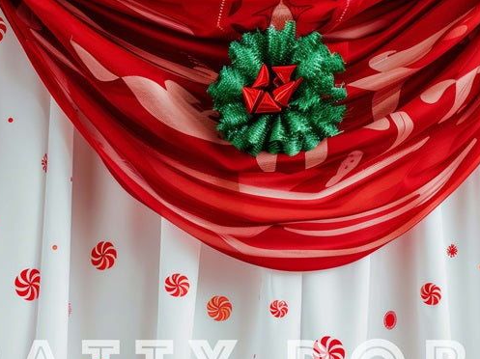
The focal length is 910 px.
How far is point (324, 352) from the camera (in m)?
0.94
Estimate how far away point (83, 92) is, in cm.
90.1
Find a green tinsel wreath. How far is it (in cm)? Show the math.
Pixel: (296, 99)
Edges: (220, 132), (336, 53)
Size in the image = √((336 - 220)² + (132 - 53)²) = 140 px
Real size ≈ 13.4 cm
Depth = focal length × real size / size in the image = 910 × 13.4 / 140 = 87.1 cm
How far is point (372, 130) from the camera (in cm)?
88.2
